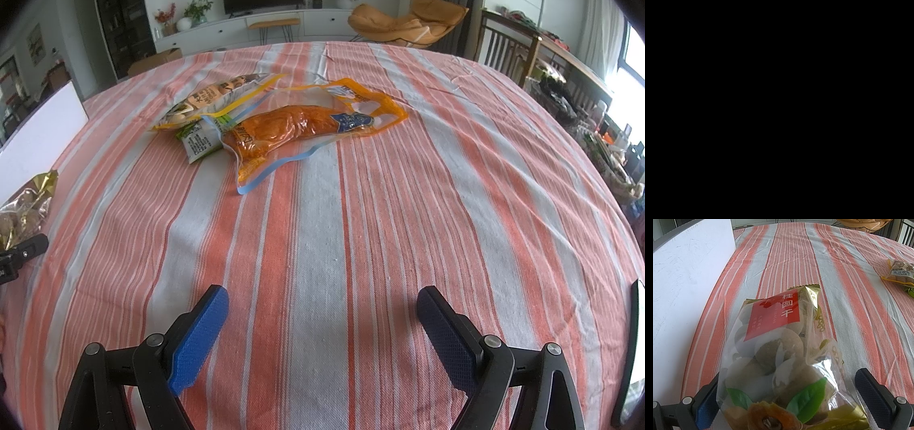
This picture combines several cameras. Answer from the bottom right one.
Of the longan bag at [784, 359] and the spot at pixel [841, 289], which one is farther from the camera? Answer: the spot at pixel [841, 289]
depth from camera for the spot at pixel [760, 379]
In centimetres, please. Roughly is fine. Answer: 6 centimetres
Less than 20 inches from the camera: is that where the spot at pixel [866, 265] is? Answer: yes
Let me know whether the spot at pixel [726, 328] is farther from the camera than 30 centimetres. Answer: no
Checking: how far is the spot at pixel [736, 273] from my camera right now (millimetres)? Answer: 206 millimetres
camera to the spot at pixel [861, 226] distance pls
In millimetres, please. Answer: 1170 millimetres
